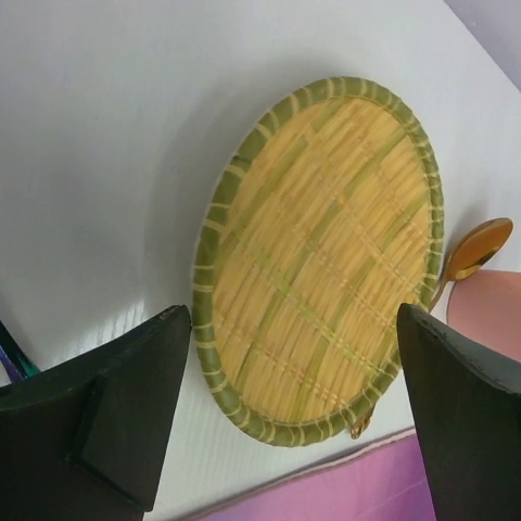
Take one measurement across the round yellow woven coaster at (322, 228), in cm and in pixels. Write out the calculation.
True size ≈ 17.7 cm
Opposite edges: (241, 429), (389, 93)
Size in pixels = √((389 - 241)² + (429 - 93)²) = 367 px
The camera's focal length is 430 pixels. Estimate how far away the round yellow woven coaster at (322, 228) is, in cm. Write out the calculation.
Depth = focal length · true size / size in pixels = 430 · 17.7 / 367 = 20.7 cm
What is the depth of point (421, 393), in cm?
12.0
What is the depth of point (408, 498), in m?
0.348
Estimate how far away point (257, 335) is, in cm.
19.2
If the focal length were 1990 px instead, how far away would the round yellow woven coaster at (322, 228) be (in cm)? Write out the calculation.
Depth = focal length · true size / size in pixels = 1990 · 17.7 / 367 = 96.0 cm
